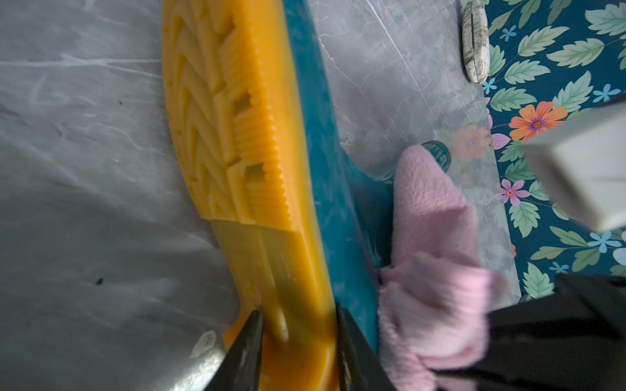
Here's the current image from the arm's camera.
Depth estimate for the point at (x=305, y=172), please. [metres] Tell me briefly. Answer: It's about 0.067 meters away.
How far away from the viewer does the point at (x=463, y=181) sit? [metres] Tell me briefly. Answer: About 0.334 meters.
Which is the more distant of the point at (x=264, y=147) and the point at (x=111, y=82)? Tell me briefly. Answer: The farther one is the point at (x=111, y=82).
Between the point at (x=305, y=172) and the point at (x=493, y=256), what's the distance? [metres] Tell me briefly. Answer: My estimate is 0.472 meters.
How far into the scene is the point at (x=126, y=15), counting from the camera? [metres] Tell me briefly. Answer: 0.103 meters from the camera.
